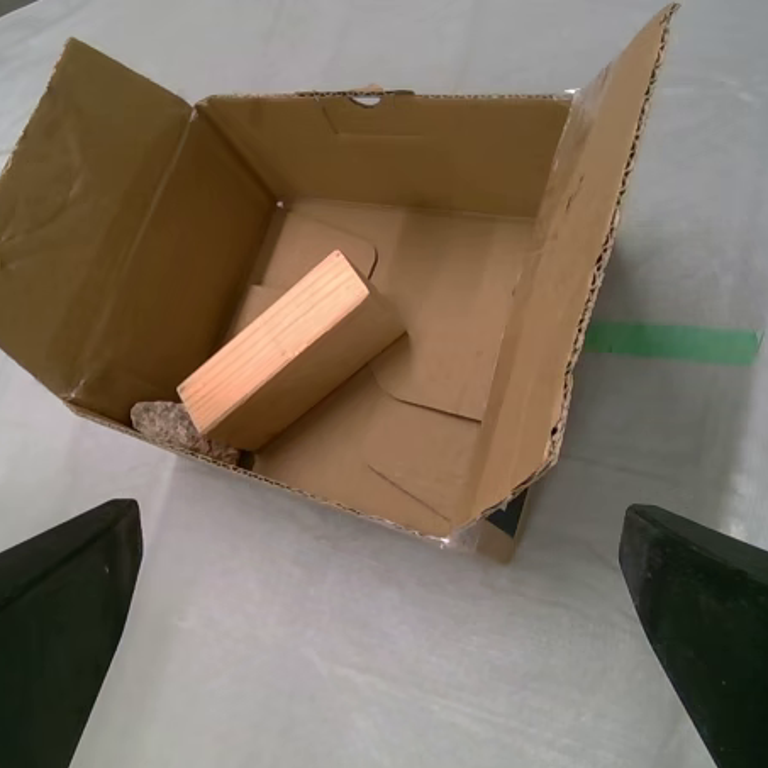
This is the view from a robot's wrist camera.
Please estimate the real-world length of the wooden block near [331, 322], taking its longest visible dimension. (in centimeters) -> 12.1 cm
